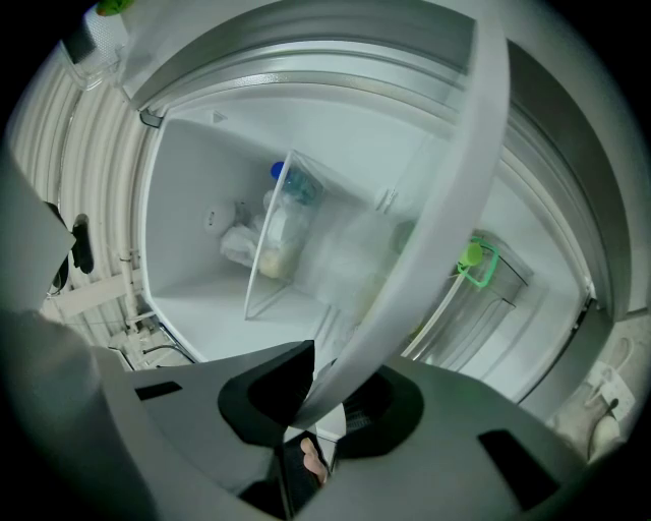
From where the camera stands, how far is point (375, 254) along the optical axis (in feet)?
1.698

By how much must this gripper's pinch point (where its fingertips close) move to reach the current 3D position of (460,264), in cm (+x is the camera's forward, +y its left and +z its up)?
(6.9, -19.8, 5.1)

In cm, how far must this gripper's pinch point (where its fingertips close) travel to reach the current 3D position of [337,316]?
46.8

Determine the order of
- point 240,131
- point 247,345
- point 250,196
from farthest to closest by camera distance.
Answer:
1. point 250,196
2. point 247,345
3. point 240,131

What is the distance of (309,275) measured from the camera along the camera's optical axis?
59.6 centimetres

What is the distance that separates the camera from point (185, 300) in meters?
0.326

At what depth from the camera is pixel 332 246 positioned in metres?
0.550

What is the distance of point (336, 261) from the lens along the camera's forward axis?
558 mm

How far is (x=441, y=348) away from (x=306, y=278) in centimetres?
48.7

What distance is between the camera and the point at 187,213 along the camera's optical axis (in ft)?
0.928

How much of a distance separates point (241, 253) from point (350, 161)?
388mm

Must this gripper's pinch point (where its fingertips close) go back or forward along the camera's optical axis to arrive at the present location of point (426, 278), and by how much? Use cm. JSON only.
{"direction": "back", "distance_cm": 6.0}

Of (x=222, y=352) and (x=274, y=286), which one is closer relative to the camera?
(x=222, y=352)

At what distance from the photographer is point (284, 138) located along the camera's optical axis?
0.190 metres

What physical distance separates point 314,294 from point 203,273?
40.1cm

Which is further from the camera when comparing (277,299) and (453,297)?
(277,299)

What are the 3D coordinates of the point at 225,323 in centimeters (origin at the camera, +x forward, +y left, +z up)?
(33.2, 24.8, -15.0)

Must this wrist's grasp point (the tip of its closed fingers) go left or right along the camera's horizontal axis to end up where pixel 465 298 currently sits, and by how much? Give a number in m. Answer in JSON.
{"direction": "right", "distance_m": 0.263}

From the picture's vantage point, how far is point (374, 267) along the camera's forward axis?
52.7cm

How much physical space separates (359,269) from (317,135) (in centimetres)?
44.5

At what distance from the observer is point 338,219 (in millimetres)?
523

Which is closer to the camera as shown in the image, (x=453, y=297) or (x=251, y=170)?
(x=453, y=297)

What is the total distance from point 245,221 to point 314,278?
32.2cm

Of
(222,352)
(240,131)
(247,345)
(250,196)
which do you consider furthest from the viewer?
(250,196)

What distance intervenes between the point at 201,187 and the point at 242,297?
0.326 m

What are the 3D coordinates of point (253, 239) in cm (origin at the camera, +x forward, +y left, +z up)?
(42.0, 20.5, 6.7)

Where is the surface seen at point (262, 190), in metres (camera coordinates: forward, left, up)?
(0.478, 0.210, 0.246)
